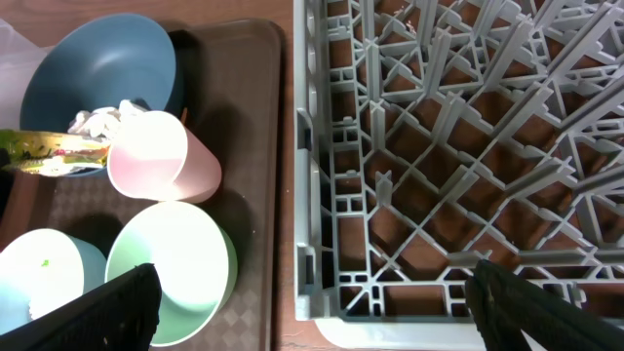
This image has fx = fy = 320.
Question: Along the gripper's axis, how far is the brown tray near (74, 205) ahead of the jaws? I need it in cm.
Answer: about 24.7 cm

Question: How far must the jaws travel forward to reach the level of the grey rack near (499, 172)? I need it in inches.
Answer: about 7.2 in

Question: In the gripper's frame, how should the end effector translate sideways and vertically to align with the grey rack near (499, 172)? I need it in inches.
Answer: right: 6.6 in, down: 1.7 in

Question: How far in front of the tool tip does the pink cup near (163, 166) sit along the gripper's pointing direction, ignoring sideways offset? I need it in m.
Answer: about 0.201 m

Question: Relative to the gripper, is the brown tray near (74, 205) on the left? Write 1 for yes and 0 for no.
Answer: 1

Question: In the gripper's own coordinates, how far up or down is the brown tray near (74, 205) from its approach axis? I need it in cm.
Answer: down: 11.6 cm

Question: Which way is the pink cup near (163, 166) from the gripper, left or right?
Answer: left

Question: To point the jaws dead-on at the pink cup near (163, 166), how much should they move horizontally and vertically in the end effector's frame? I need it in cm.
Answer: left: 13.9 cm, down: 4.6 cm

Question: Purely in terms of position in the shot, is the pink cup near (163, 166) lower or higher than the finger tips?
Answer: higher

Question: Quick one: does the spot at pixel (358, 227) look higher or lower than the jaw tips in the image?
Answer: higher

